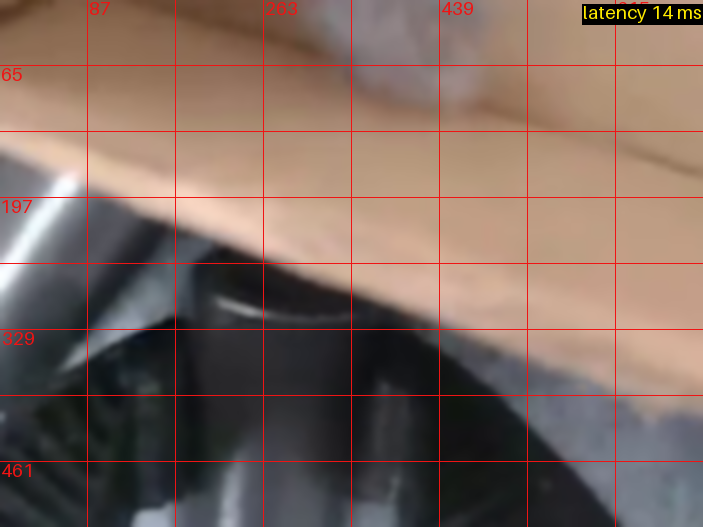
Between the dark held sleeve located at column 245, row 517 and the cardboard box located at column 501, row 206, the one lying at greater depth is the dark held sleeve.
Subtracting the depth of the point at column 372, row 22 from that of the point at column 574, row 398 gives 0.9 inches.
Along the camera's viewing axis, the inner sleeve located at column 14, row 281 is 4.5 inches out.
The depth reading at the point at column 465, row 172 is 3.8 inches.
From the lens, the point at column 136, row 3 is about 4.3 inches away.
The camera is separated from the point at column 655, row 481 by 5.2 inches.
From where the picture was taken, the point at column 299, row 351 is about 4.4 inches away.
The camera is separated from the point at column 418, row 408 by 4.5 inches.
